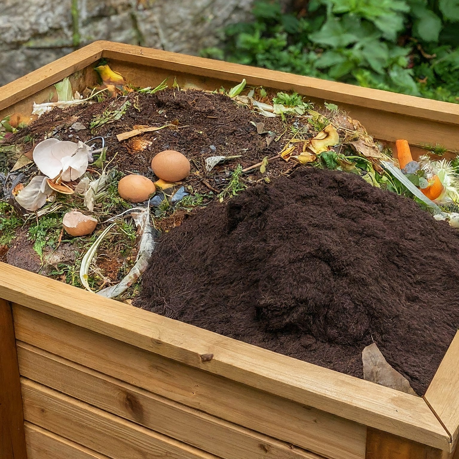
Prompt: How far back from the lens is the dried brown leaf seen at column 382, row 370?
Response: around 91.8cm

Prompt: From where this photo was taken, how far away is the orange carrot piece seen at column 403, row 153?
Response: around 131.2cm

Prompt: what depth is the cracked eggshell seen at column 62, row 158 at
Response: around 118.5cm

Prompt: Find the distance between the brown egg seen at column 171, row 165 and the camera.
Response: around 117.0cm

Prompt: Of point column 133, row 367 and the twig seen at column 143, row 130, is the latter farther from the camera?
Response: yes

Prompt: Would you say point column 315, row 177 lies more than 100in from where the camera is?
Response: no

